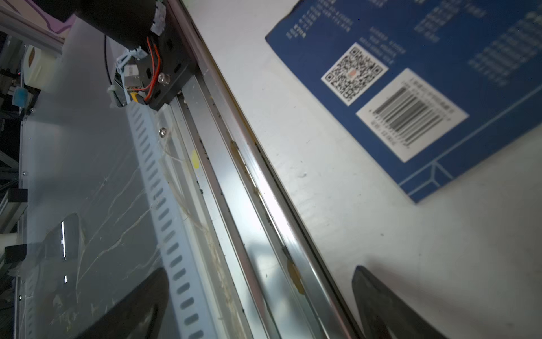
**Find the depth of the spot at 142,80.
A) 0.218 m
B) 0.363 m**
A

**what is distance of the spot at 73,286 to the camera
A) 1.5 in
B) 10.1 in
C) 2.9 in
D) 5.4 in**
B

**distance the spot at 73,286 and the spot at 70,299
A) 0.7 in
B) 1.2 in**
A

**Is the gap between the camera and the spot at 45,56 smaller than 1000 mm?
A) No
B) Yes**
B

